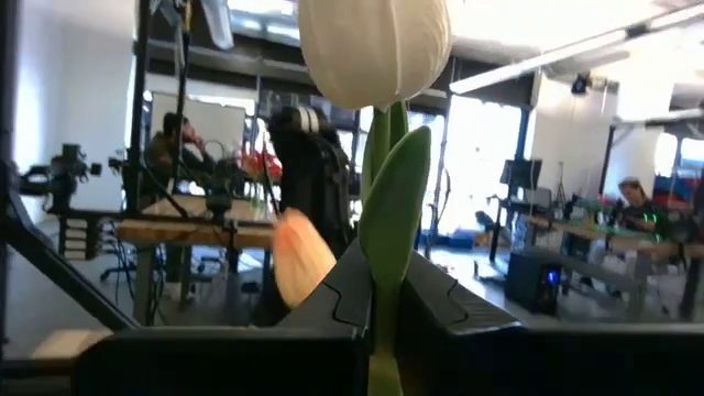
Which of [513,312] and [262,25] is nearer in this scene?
[513,312]

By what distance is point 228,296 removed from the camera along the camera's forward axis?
100.71 inches

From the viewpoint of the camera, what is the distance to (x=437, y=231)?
5186 mm

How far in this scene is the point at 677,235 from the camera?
2734 millimetres

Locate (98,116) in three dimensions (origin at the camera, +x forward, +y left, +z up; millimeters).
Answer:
(3506, 2498, 771)

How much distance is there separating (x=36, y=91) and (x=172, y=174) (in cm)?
195.2

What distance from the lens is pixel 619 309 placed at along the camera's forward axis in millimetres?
2864

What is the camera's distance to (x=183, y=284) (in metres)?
2.545

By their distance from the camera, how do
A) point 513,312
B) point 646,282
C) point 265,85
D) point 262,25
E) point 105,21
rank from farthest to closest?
point 265,85 → point 262,25 → point 105,21 → point 513,312 → point 646,282

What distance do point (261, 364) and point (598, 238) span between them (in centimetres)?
340.2

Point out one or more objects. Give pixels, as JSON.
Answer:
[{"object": "white tulip", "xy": [374, 50]}]

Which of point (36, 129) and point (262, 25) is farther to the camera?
point (262, 25)

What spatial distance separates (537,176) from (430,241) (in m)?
1.863

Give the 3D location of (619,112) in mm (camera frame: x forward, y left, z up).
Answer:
(4907, -3759, 1126)

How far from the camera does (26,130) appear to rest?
305.5cm

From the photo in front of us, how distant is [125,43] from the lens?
3685 millimetres

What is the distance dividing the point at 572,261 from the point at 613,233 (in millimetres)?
427

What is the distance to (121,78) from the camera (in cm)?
365.3
